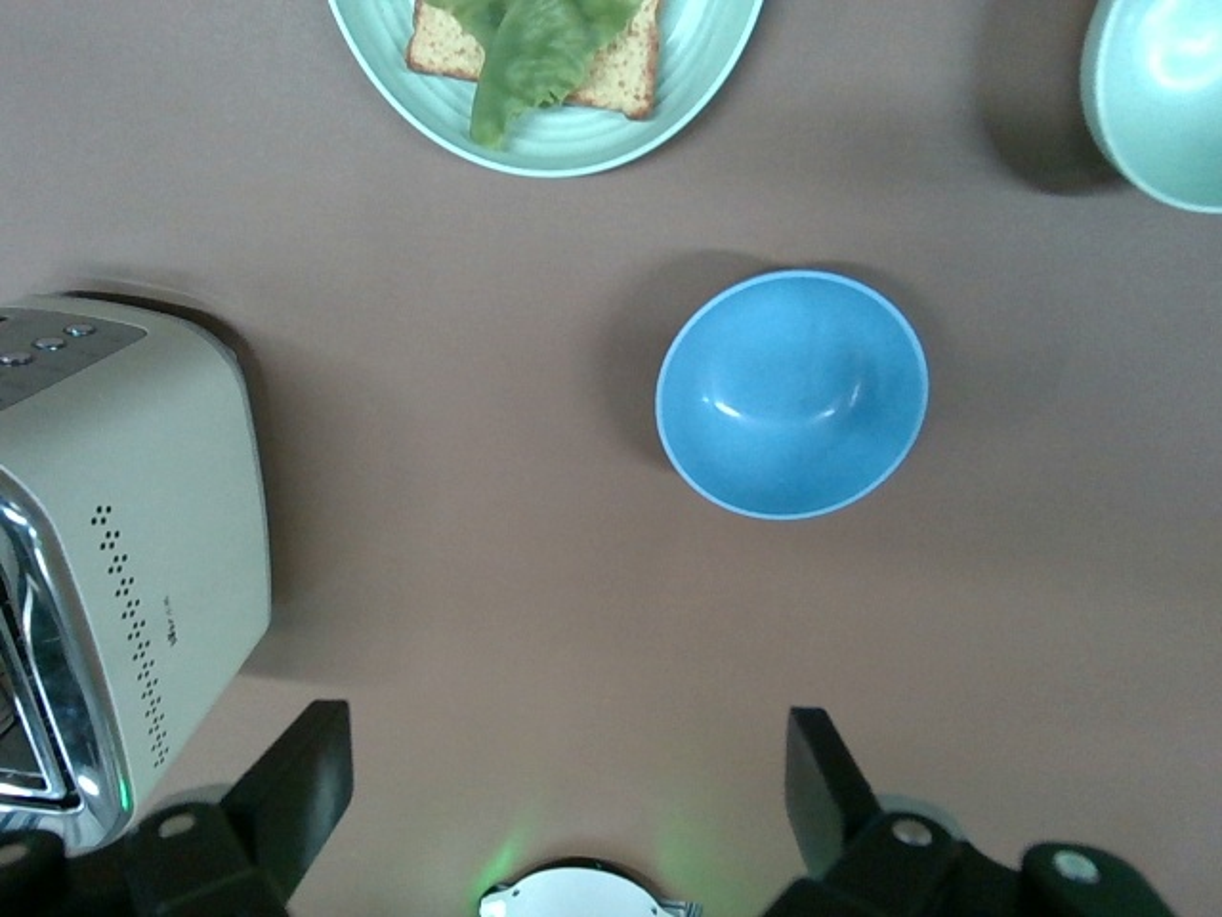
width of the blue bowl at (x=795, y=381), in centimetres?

Probably around 13.3 centimetres.

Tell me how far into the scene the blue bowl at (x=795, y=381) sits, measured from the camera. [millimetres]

It's roughly 416 millimetres from the lens.

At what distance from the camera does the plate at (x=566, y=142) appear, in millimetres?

I'd estimate 363 millimetres.

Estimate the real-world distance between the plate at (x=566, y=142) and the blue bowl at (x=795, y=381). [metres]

Somewhere around 0.176 metres.

